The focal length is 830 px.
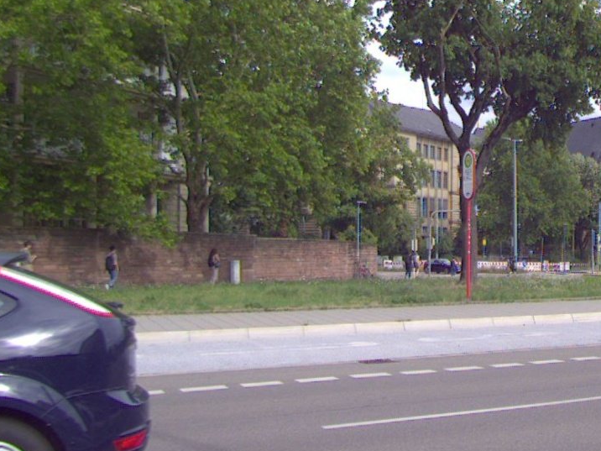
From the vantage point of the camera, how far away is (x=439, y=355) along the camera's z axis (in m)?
11.9

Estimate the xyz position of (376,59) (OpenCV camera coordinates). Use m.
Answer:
(3.58, -7.46, 38.85)

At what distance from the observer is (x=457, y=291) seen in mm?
19936

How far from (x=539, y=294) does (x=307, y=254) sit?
27.2 metres

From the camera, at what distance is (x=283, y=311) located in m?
16.7

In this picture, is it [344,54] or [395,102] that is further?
[395,102]

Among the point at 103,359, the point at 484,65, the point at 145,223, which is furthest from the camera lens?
the point at 145,223

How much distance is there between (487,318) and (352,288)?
513 cm

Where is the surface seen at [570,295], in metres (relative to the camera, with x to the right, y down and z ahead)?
(6.69, 1.68, 19.81)

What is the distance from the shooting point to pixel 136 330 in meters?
4.50

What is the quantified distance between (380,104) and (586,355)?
60.7 meters

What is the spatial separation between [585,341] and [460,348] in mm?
2169

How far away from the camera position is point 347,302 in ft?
60.3

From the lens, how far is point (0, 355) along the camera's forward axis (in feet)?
13.7

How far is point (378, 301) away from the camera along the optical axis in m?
18.8

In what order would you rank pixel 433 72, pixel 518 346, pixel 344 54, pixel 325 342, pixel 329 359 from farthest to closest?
pixel 344 54
pixel 433 72
pixel 325 342
pixel 518 346
pixel 329 359

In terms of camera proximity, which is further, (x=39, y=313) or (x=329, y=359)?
(x=329, y=359)

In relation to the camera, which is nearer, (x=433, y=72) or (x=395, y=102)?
(x=433, y=72)

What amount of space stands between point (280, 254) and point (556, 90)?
22555 millimetres

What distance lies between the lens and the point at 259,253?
43306 millimetres

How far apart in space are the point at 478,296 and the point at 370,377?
1037 cm

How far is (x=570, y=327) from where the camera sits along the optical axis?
15.0 meters

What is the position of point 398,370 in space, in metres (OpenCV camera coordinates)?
(1.22, 1.75, 10.31)
